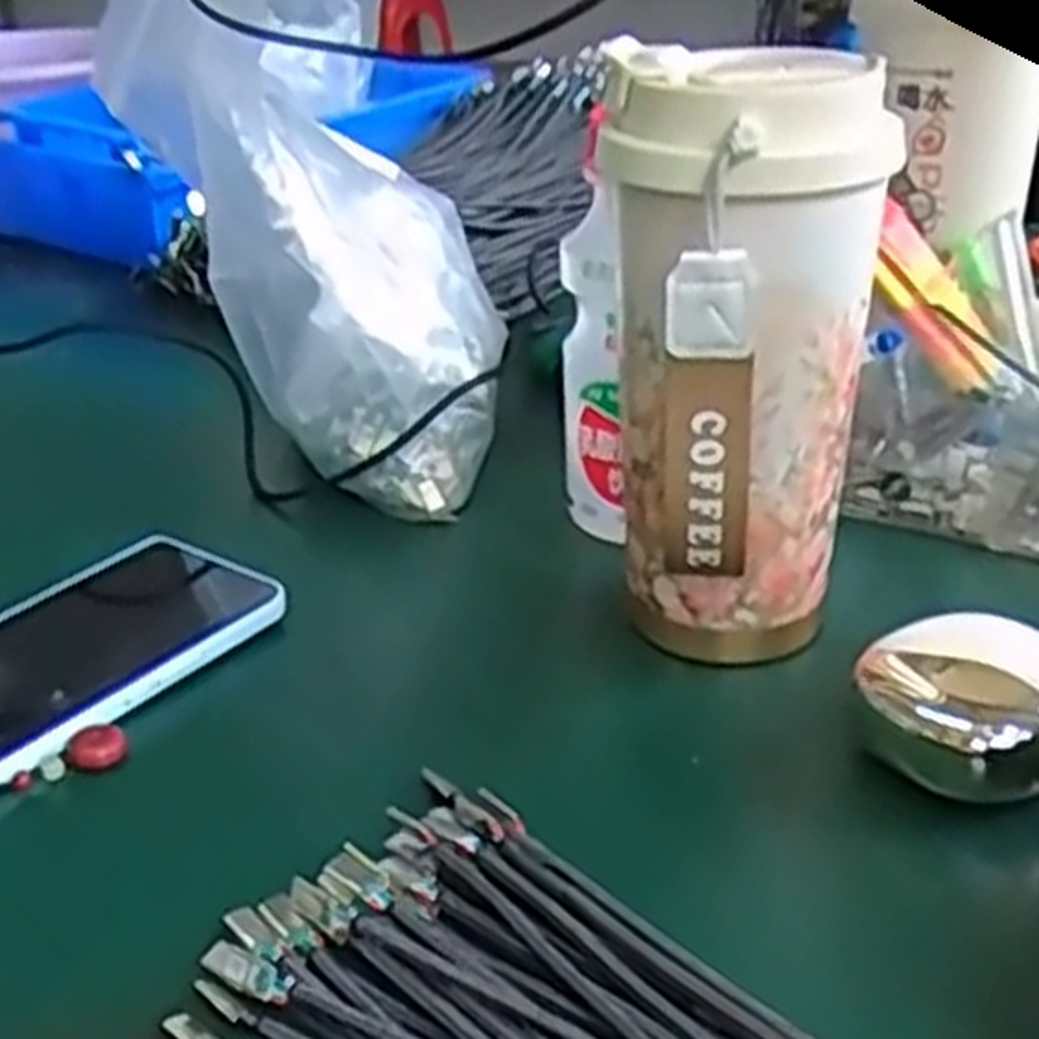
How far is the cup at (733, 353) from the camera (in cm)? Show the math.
Edge pixels: (756, 48), (729, 666)
True size ≈ 18.9 cm
Apparent size = √((756 − 729)² + (666 − 48)²) = 619 px
Focal length ≈ 1390 px
Depth = focal length × true size / apparent size = 1390 × 18.9 / 619 = 42.4 cm
